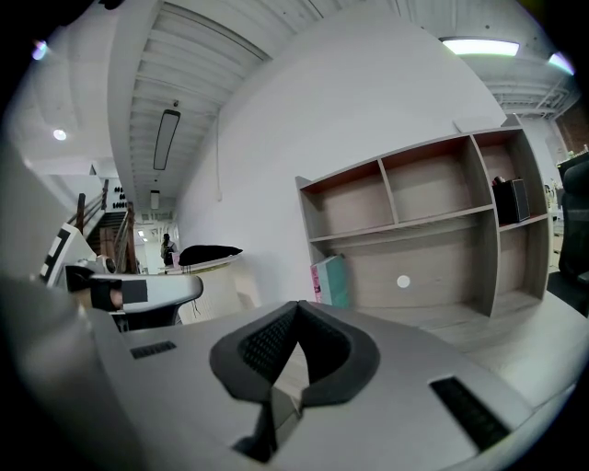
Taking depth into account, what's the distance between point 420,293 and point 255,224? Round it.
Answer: The Euclidean distance from point 420,293 to point 255,224 measures 98 centimeters.
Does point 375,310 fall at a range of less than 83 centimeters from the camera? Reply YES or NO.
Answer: YES
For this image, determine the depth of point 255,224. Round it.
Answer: The estimated depth of point 255,224 from the camera is 94 centimeters.
